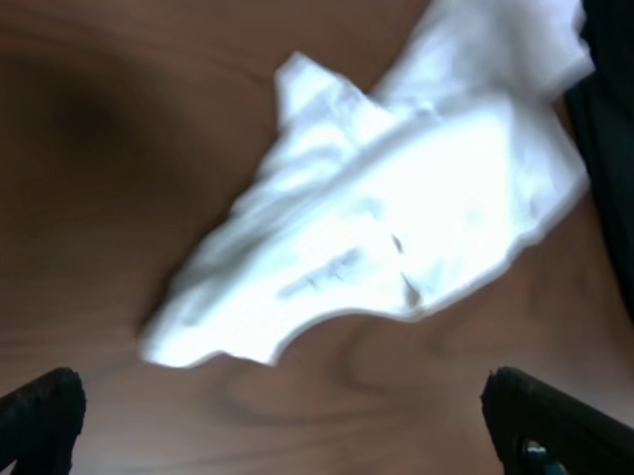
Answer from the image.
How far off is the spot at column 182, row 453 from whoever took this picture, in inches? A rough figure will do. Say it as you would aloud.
ten inches
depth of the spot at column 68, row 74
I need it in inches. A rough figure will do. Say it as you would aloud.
ten inches
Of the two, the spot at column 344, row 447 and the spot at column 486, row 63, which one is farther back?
the spot at column 486, row 63
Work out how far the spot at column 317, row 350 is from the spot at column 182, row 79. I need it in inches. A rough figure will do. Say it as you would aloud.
eight inches
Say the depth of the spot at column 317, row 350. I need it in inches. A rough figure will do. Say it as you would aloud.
twelve inches
